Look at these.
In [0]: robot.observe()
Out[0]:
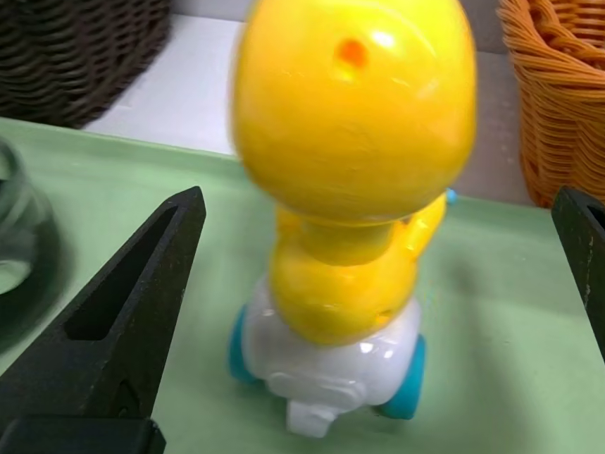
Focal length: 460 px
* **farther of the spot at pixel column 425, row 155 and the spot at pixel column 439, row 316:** The spot at pixel column 439, row 316.
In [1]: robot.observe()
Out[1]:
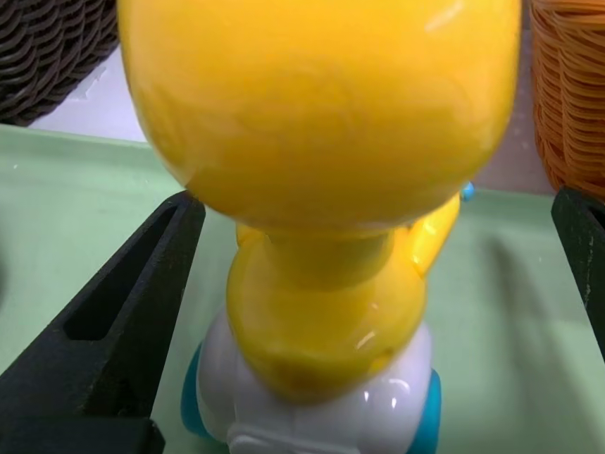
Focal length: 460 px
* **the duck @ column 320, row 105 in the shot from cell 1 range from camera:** 49 millimetres.
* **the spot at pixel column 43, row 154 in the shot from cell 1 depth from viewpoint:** 210 millimetres.
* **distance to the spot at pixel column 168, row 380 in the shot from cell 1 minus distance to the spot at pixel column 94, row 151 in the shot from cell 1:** -67 millimetres.
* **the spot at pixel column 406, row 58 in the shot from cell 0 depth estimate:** 72 millimetres.
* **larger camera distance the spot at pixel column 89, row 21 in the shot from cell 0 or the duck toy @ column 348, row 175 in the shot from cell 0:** The spot at pixel column 89, row 21 in the shot from cell 0.
